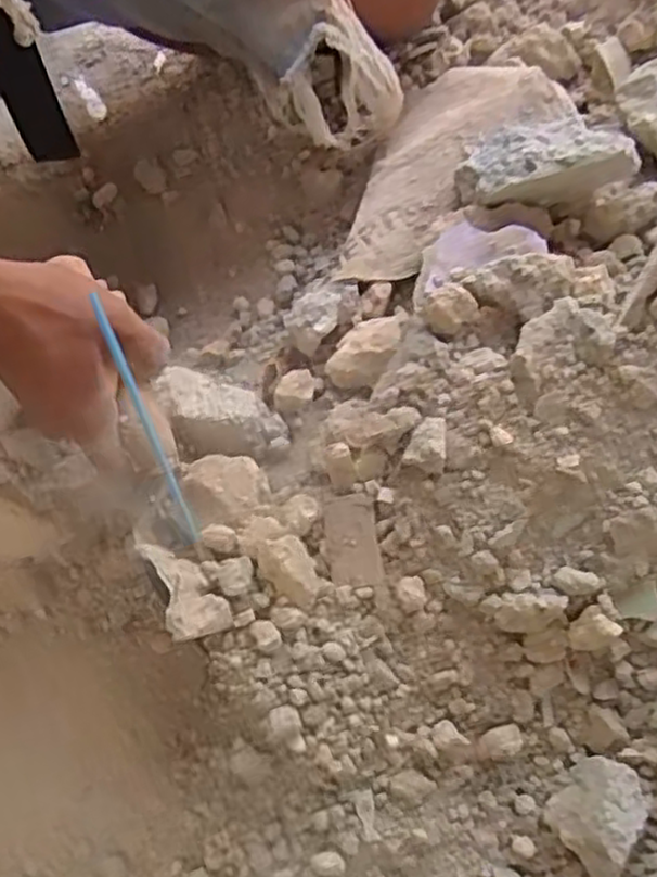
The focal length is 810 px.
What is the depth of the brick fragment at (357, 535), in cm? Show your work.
Edges: (342, 495), (357, 588)
Physical span ≈ 4.9 cm
Span in pixels = √((357 - 342)² + (588 - 495)²) = 94 px
Distance = focal length · physical span / span in pixels = 810 · 4.9 / 94 = 42.2 cm
